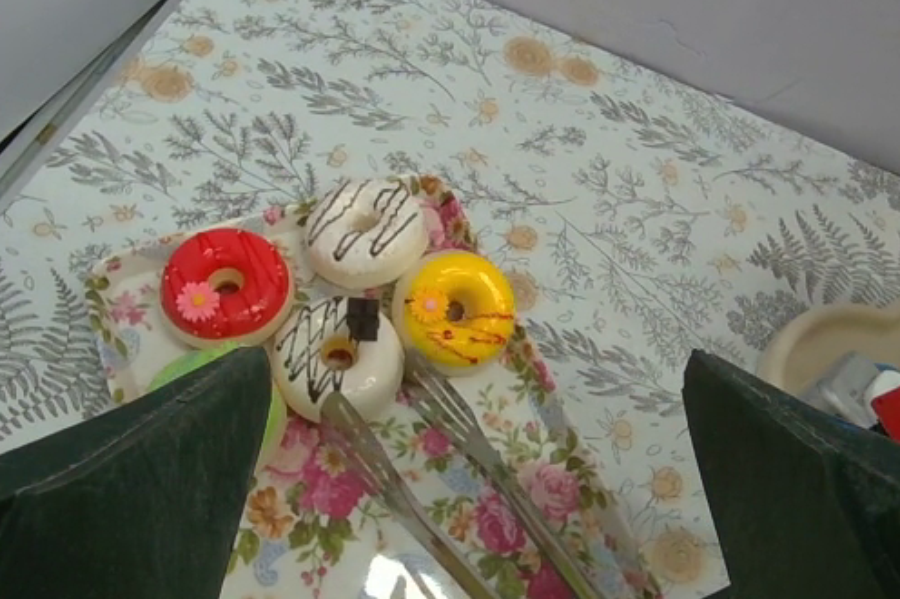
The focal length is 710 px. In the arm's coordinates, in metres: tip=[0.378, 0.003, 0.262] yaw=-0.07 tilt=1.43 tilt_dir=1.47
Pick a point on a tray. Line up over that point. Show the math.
Tray: pixel (327, 585)
Going straight down, the gripper lands at: (363, 562)
Error right in the image ≈ -0.016 m
Error up in the image ≈ -0.011 m
Image right, in the arm's axes = (cos(yaw), sin(yaw)) = (cos(-0.07), sin(-0.07)) = (0.998, -0.070)
Image up, in the arm's axes = (-sin(yaw), cos(yaw)) = (0.070, 0.998)
Move = error right × image right + error up × image up = -0.016 × (0.998, -0.070) + (-0.011) × (0.070, 0.998) = (-0.017, -0.010) m
New position = tip + move = (0.378, 0.003) + (-0.017, -0.010) = (0.361, -0.007) m
Length of the move = √((-0.017)² + (-0.010)²) = 0.01972 m
Lined up before the move (within 0.02 m)? 0.01972 < 0.02, so yes
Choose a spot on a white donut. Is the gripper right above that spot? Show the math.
White donut: pixel (363, 229)
Going straight down, the gripper lands at: (363, 562)
Error right in the image ≈ -0.020 m
Error up in the image ≈ 0.169 m
Image right, in the arm's axes = (cos(yaw), sin(yaw)) = (cos(-0.07), sin(-0.07)) = (0.998, -0.070)
Image up, in the arm's axes = (-sin(yaw), cos(yaw)) = (0.070, 0.998)
Move = error right × image right + error up × image up = -0.020 × (0.998, -0.070) + 0.169 × (0.070, 0.998) = (-0.008, 0.170) m
New position = tip + move = (0.378, 0.003) + (-0.008, 0.170) = (0.370, 0.173) m
Length of the move = √((-0.008)² + 0.170²) = 0.170 m
Lined up (within 0.02 m)? 0.170 ≥ 0.02, so no
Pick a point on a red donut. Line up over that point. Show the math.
Red donut: pixel (227, 284)
Going straight down, the gripper lands at: (363, 562)
Error right in the image ≈ -0.086 m
Error up in the image ≈ 0.127 m
Image right, in the arm's axes = (cos(yaw), sin(yaw)) = (cos(-0.07), sin(-0.07)) = (0.998, -0.070)
Image up, in the arm's axes = (-sin(yaw), cos(yaw)) = (0.070, 0.998)
Move = error right × image right + error up × image up = -0.086 × (0.998, -0.070) + 0.127 × (0.070, 0.998) = (-0.077, 0.133) m
New position = tip + move = (0.378, 0.003) + (-0.077, 0.133) = (0.301, 0.136) m
Length of the move = √((-0.077)² + 0.133²) = 0.154 m
Lined up before the move (within 0.02 m)? 0.154 ≥ 0.02, so no
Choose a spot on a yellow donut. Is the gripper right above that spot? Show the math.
Yellow donut: pixel (456, 302)
Going straight down, the gripper lands at: (363, 562)
Error right in the image ≈ 0.035 m
Error up in the image ≈ 0.132 m
Image right, in the arm's axes = (cos(yaw), sin(yaw)) = (cos(-0.07), sin(-0.07)) = (0.998, -0.070)
Image up, in the arm's axes = (-sin(yaw), cos(yaw)) = (0.070, 0.998)
Move = error right × image right + error up × image up = 0.035 × (0.998, -0.070) + 0.132 × (0.070, 0.998) = (0.044, 0.129) m
New position = tip + move = (0.378, 0.003) + (0.044, 0.129) = (0.422, 0.132) m
Length of the move = √(0.044² + 0.129²) = 0.136 m
Lined up (within 0.02 m)? 0.136 ≥ 0.02, so no
